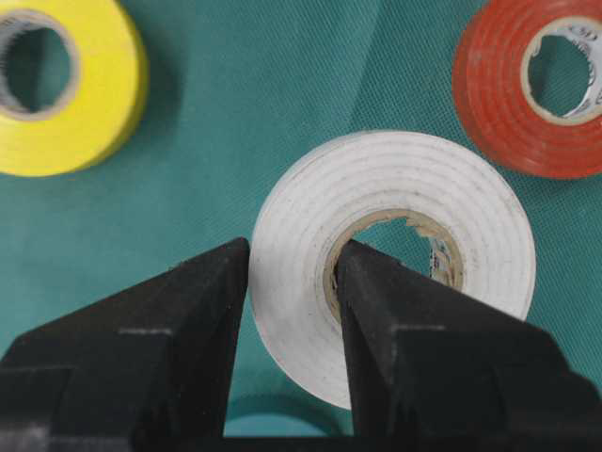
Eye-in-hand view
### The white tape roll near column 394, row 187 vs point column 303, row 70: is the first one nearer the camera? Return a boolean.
true

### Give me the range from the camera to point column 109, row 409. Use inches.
roughly 3.1 in

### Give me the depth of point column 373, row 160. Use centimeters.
roughly 14.9 cm

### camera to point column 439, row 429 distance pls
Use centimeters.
roughly 7.8 cm

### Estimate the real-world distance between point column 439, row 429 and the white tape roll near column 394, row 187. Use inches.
roughly 3.2 in

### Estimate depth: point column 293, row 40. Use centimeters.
roughly 21.9 cm

